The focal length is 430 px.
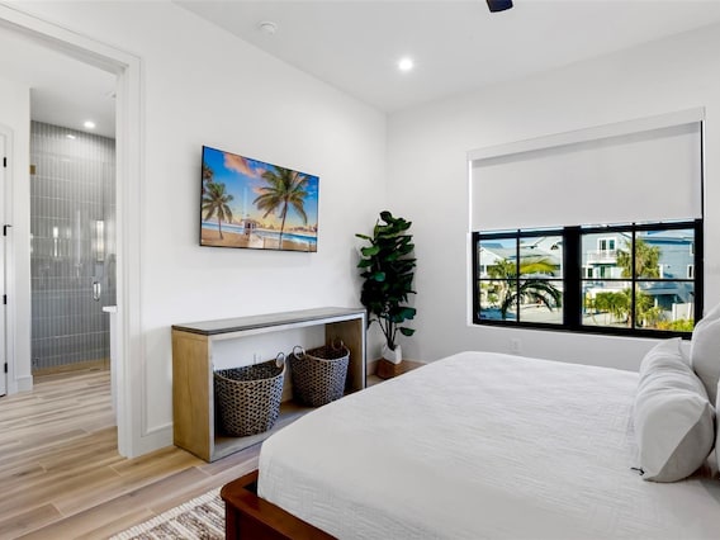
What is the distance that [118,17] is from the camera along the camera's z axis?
2.47 m

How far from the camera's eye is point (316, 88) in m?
3.92

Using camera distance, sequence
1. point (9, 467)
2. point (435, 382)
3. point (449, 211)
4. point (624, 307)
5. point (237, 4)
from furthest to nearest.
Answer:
point (449, 211) > point (624, 307) > point (237, 4) > point (9, 467) > point (435, 382)

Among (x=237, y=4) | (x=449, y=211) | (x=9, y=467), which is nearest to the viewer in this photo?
(x=9, y=467)

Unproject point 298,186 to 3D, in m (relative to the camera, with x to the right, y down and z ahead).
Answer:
(-0.53, -0.71, 3.64)

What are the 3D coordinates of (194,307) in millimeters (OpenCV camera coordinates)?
(-1144, 259, 2894)

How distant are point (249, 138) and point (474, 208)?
89.0 inches

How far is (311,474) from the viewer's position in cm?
119

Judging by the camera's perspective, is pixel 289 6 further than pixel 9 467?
Yes

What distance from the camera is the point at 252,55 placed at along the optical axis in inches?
131

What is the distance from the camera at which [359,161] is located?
4.44 meters

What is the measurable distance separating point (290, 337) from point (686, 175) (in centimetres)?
333

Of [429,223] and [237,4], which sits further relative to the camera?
[429,223]

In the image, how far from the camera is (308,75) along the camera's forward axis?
3.83 metres

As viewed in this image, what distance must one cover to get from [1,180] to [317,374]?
10.8 feet

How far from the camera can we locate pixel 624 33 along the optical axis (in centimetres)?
325

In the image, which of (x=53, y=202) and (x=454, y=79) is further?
(x=53, y=202)

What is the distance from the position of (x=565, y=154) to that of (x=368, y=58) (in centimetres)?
189

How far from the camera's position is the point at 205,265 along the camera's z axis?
9.80ft

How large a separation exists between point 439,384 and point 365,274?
2.54m

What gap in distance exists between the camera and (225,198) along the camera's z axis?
3046 millimetres

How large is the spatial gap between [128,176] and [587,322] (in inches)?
147

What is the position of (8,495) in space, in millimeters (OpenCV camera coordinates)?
(-1759, 1125, 2059)
